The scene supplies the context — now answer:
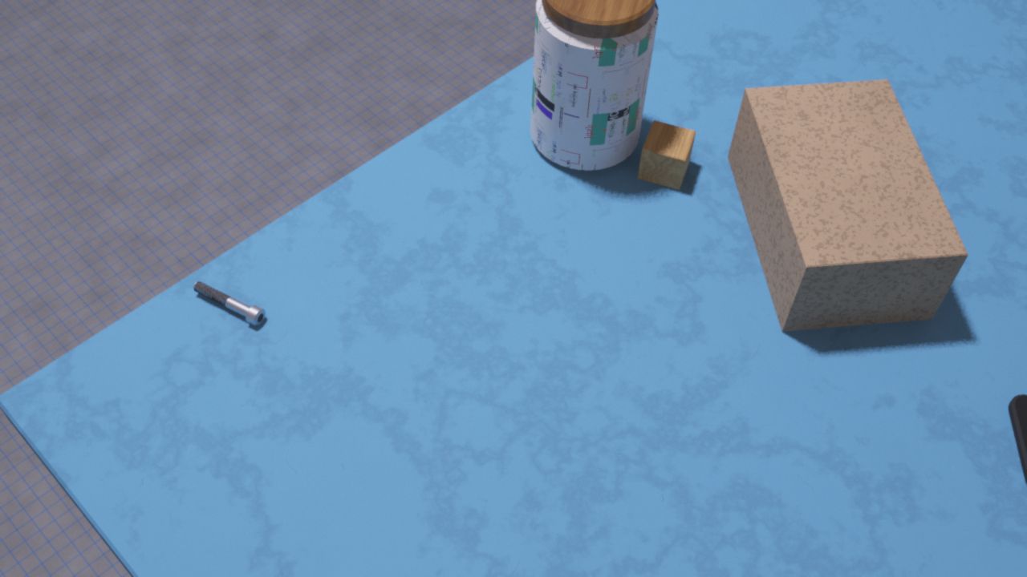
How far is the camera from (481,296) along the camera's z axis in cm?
76.2

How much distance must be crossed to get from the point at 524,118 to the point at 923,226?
12.31 inches

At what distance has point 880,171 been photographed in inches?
29.22

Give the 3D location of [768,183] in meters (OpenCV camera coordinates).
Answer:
(0.174, -0.071, 0.754)

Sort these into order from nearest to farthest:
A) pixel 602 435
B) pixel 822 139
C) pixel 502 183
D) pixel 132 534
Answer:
1. pixel 132 534
2. pixel 602 435
3. pixel 822 139
4. pixel 502 183

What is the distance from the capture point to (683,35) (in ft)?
3.05

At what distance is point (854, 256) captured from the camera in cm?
69.8

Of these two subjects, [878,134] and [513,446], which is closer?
[513,446]

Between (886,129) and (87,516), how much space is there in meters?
0.58

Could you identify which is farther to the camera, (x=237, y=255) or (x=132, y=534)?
(x=237, y=255)

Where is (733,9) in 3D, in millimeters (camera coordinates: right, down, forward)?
(190, -241, 953)

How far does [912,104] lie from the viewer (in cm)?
88.6

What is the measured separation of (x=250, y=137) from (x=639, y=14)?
1.51 m

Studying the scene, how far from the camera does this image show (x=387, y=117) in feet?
7.07

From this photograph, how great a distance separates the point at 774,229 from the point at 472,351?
22.0cm

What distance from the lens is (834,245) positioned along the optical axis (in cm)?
70.3

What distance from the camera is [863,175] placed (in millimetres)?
740

